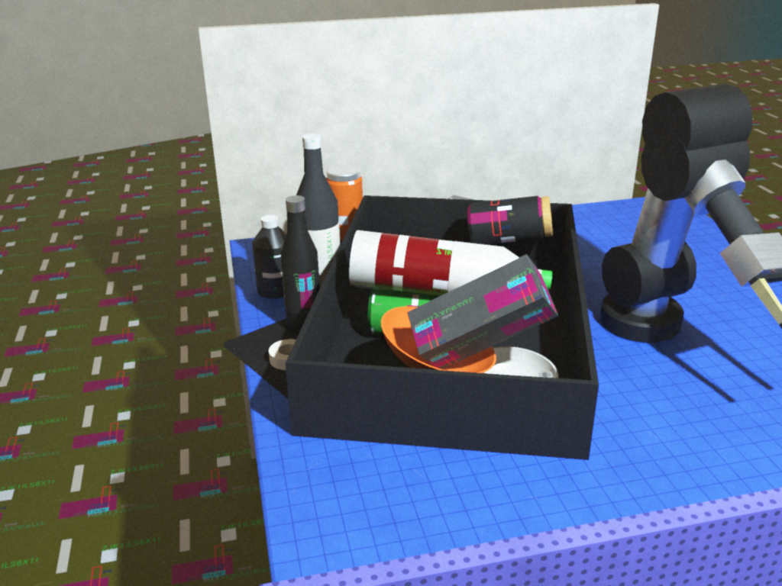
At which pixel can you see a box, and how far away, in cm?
[482, 313], 106.5 cm

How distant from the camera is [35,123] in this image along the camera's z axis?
4348 mm

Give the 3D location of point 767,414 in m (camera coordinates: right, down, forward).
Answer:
(0.531, 0.172, 1.127)

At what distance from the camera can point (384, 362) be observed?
1.250m

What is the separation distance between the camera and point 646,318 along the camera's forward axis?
1.297 meters

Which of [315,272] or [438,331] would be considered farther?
[315,272]

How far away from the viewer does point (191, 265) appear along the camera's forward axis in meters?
3.281

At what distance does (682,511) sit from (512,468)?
0.412 m

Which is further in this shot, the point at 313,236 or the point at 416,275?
the point at 313,236

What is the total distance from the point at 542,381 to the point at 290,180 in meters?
1.029

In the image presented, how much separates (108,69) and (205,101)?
59.4cm

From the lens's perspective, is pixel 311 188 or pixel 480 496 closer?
pixel 480 496

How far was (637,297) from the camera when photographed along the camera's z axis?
1259mm

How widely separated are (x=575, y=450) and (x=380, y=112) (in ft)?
3.409

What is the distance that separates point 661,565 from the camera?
634mm

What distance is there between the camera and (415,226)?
5.152ft

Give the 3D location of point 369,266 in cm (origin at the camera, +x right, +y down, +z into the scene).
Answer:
(-3.4, -4.1, 123.3)

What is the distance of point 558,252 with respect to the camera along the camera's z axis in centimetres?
155.3
